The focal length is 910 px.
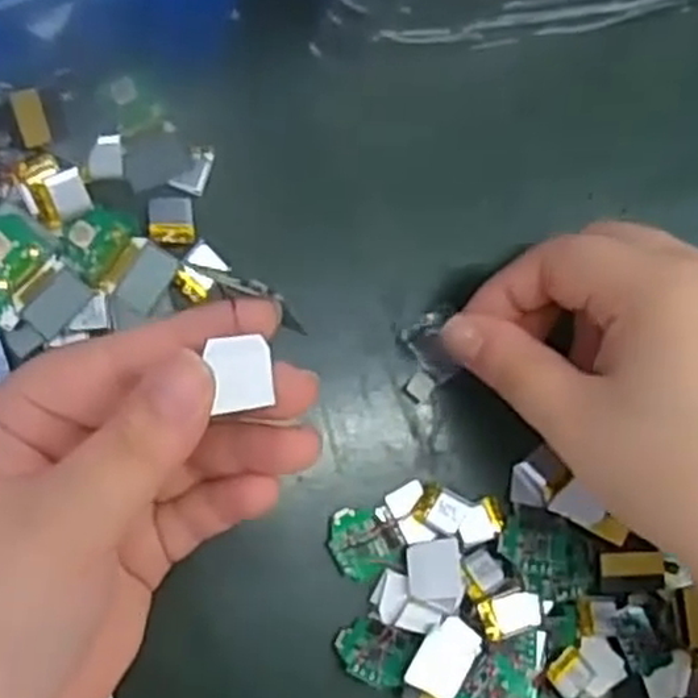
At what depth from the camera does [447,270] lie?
1.103 ft

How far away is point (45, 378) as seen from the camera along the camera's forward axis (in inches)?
9.00

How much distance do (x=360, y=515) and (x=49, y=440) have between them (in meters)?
0.12

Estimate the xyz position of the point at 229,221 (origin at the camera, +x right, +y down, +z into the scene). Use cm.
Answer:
(-4.1, -4.2, 32.0)

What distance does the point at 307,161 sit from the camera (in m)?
0.33

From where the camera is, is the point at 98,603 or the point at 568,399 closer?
the point at 98,603

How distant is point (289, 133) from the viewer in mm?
330

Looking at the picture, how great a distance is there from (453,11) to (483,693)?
0.729ft

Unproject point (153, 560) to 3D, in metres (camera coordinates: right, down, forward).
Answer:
(-0.058, 0.062, 0.260)

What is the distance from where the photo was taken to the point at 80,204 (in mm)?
297

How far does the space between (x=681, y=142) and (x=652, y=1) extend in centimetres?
6.8

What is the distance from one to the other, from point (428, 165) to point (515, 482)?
0.381 ft

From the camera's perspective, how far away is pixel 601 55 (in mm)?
367

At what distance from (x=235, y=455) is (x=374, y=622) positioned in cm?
10.1

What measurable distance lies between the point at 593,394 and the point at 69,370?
0.494ft

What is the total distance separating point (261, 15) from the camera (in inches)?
13.01

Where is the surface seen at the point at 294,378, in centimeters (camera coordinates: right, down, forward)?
(-1.4, 0.8, 23.4)

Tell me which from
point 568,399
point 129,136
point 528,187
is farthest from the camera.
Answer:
point 528,187

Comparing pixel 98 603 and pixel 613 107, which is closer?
pixel 98 603

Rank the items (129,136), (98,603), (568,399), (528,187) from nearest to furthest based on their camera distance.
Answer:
(98,603) → (568,399) → (129,136) → (528,187)

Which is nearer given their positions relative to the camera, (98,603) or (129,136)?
(98,603)

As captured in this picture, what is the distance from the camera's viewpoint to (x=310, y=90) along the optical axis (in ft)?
1.10

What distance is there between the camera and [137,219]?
1.010 ft
